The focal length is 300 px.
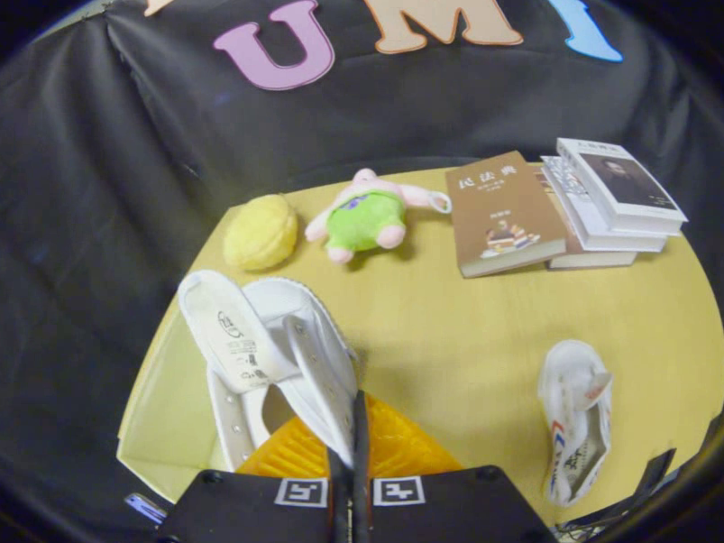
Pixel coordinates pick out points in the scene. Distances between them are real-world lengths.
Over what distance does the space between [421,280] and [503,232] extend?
15.3cm

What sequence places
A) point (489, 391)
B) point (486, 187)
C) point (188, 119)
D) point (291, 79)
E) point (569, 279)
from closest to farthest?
point (489, 391) < point (569, 279) < point (486, 187) < point (291, 79) < point (188, 119)

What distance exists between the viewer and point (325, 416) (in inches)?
3.90

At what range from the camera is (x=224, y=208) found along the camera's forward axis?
97.3cm

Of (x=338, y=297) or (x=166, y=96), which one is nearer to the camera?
(x=338, y=297)

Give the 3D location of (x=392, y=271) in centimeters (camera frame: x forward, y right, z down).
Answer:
(47.9, 5.0, -0.1)

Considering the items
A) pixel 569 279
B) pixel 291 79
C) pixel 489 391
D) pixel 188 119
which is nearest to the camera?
pixel 489 391

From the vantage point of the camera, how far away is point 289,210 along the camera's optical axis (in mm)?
575

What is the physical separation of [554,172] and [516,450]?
53.1 centimetres

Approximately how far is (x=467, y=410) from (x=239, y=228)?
533 mm

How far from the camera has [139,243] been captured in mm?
701

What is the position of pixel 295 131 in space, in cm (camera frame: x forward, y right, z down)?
(73.7, -18.5, -45.9)

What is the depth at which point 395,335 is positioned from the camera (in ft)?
1.296

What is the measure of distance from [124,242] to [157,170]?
0.912 feet

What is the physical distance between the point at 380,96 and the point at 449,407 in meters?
0.765

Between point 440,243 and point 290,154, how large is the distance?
1.886ft

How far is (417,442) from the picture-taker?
0.090 meters

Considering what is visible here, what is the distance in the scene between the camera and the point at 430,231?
52.6cm

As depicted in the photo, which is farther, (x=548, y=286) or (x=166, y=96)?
(x=166, y=96)

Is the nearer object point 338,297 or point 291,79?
point 338,297

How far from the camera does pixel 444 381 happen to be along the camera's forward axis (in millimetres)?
332

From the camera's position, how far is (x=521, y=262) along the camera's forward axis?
0.386 meters

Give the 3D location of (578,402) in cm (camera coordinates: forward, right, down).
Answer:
(21.6, 22.8, 15.2)
